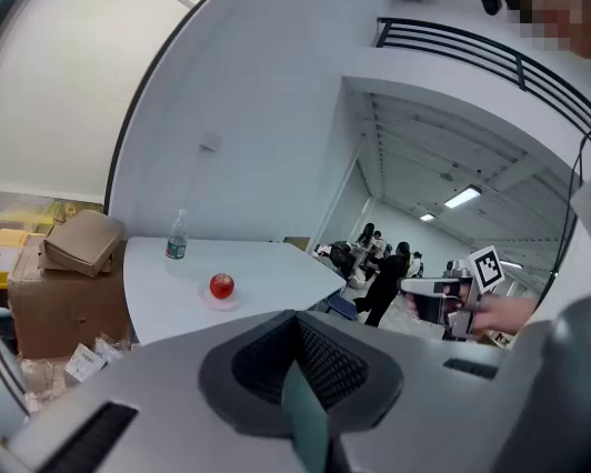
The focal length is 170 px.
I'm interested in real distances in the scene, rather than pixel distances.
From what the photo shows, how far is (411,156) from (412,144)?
0.35 metres

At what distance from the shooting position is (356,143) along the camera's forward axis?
2111 mm

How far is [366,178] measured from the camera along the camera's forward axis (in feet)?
13.11

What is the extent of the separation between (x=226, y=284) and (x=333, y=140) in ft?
5.61

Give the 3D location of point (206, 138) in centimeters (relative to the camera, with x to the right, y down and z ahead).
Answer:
(-41.0, -45.1, 64.8)

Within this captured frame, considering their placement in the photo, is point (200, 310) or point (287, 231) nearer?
point (200, 310)

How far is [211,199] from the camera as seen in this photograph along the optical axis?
837mm

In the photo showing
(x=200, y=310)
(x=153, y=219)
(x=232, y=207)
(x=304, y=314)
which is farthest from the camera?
(x=232, y=207)

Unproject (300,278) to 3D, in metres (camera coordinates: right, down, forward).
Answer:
(0.027, 0.224, 0.884)

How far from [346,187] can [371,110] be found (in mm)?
1522

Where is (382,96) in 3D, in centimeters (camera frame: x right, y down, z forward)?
(97.7, -156.8, 141.1)

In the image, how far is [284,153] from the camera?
1125 mm

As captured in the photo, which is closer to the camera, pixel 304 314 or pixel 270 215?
pixel 304 314

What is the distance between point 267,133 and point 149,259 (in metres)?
0.90

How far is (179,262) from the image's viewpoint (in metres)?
0.49

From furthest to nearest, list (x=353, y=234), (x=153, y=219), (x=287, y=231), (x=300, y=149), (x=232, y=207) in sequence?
(x=353, y=234)
(x=287, y=231)
(x=300, y=149)
(x=232, y=207)
(x=153, y=219)

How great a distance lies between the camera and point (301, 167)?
136.5 centimetres

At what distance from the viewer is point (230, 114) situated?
2.215 feet

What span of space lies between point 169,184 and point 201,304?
1.779 ft

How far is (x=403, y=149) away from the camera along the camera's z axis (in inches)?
89.54

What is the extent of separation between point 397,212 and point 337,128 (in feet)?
15.27

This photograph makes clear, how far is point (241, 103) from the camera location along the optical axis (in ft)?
2.24

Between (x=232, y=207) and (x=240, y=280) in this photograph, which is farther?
(x=232, y=207)
